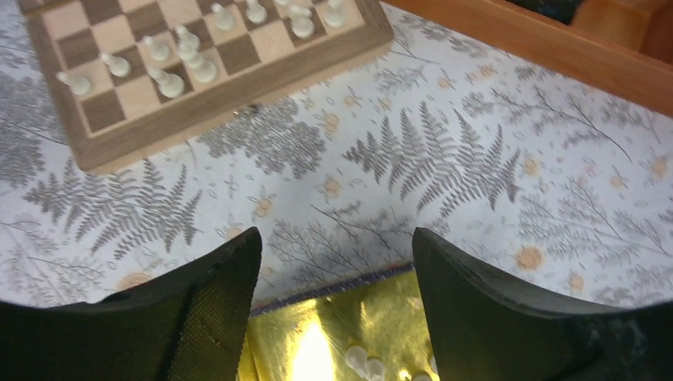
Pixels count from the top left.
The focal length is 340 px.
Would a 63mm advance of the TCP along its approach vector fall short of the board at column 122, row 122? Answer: yep
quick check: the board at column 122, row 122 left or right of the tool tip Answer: left
